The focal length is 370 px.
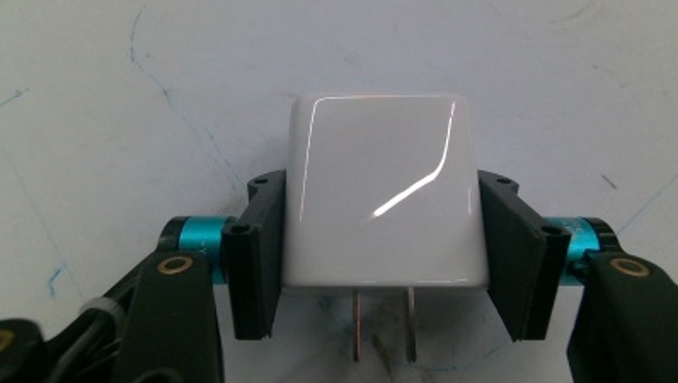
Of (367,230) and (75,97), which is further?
(75,97)

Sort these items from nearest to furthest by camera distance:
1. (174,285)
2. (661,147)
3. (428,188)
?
(174,285), (428,188), (661,147)

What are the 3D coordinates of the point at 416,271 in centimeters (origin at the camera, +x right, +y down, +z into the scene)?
(1.7, 1.7, 7.8)

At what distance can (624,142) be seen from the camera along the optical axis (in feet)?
0.381

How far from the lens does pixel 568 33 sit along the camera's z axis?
13.2 cm

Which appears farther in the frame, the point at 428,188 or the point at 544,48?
the point at 544,48

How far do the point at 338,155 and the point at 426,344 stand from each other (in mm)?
56

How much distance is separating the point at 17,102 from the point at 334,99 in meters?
0.119

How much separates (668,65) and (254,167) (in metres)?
0.146

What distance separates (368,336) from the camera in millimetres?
99

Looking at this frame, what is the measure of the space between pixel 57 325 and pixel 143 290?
0.067m

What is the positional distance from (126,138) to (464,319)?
12.0 cm

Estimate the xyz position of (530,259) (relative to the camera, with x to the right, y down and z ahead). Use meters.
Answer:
(0.036, 0.013, 0.068)

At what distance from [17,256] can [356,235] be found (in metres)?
0.105

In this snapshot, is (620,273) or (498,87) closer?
(620,273)

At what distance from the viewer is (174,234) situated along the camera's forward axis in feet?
0.256

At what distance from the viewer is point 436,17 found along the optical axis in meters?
0.137

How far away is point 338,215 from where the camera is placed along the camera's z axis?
8.3 cm

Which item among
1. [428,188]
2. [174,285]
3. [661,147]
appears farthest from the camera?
[661,147]

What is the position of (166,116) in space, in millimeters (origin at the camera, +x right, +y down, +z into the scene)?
(-59, -25, 127)

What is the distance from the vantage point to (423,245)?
0.080 metres

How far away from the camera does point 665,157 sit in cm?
11.4

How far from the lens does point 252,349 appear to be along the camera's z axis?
100 millimetres
